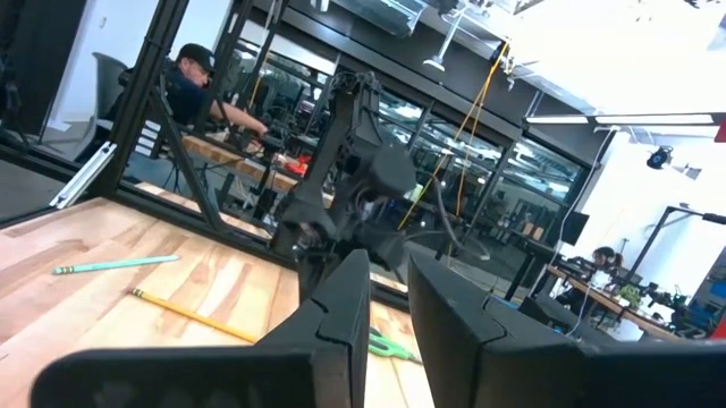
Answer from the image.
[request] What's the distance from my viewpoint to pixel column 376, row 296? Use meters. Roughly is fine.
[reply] around 0.83 m
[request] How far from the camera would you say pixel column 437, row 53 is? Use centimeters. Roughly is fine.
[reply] around 435 cm
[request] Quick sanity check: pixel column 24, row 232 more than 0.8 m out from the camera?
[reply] no
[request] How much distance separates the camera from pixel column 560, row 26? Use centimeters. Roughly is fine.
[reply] around 341 cm
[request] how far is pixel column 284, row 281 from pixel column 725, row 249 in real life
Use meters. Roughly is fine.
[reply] around 4.34 m
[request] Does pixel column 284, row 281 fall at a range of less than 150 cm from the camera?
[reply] yes
